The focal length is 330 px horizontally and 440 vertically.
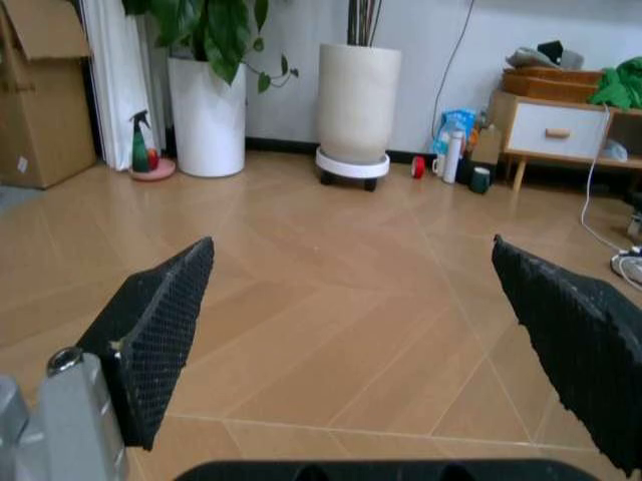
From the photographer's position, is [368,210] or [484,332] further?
[368,210]

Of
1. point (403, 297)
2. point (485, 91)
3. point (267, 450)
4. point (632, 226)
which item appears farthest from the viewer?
point (485, 91)

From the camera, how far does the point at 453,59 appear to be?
1997 millimetres

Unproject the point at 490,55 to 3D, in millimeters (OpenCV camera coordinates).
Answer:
(1054, -858, 1983)

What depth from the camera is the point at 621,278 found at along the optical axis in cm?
118.5

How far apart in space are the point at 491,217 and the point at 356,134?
0.72 metres

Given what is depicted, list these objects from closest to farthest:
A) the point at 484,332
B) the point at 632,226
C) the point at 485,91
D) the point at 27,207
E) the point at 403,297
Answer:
the point at 484,332 → the point at 403,297 → the point at 27,207 → the point at 632,226 → the point at 485,91

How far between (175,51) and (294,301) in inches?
52.59

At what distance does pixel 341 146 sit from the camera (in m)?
1.65

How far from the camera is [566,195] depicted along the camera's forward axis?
1.92 meters

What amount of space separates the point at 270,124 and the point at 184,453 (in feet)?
5.97

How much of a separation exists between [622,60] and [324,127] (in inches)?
73.78

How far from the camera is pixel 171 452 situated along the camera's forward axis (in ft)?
1.90

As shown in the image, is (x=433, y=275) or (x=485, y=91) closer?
(x=433, y=275)

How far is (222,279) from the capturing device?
1001mm

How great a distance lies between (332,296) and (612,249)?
129.4 cm

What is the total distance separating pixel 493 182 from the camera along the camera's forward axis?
1.90 meters

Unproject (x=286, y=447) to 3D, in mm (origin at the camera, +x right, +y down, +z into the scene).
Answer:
(-61, 290, 607)

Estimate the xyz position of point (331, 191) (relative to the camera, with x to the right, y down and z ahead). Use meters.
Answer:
(0.066, -0.191, 1.669)

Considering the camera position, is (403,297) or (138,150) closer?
(403,297)

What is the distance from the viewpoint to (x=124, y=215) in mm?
1275

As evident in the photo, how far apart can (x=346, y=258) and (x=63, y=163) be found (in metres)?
1.36

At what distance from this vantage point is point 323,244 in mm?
1234
